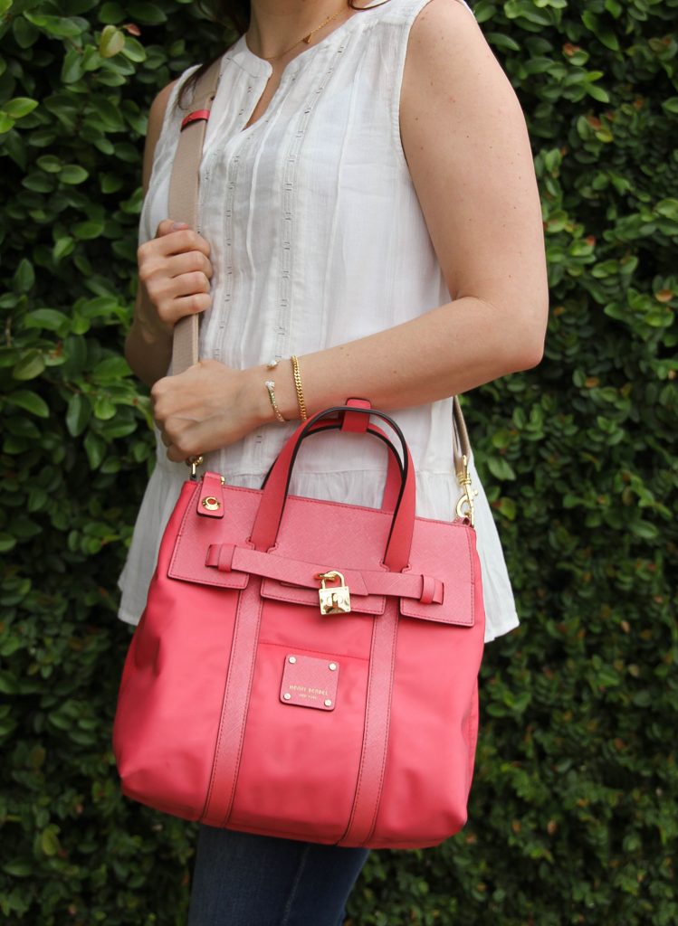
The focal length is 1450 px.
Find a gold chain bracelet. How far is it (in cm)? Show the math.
Position in the image: (299, 388)
Edges: (293, 354), (304, 420)
Size in pixels = √((304 − 293)² + (420 − 354)²) = 67 px
Actual size ≈ 5.5 cm
Depth = focal length × actual size ÷ size in pixels = 1450 × 5.5 ÷ 67 = 119.0 cm
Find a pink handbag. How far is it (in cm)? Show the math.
Position in the image: (302, 640)
Edges: (214, 68), (336, 840)
Size in pixels = √((336 − 214)² + (840 − 68)²) = 782 px
Actual size ≈ 62.2 cm
Depth = focal length × actual size ÷ size in pixels = 1450 × 62.2 ÷ 782 = 115.3 cm
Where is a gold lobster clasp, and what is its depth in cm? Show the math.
Position in the image: (465, 494)
Edges: (463, 454), (472, 526)
Size in pixels = √((472 − 463)² + (526 − 454)²) = 73 px
Actual size ≈ 6.4 cm
Depth = focal length × actual size ÷ size in pixels = 1450 × 6.4 ÷ 73 = 127.1 cm
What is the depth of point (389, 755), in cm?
114.3
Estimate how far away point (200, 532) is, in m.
1.18
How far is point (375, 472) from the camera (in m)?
1.23
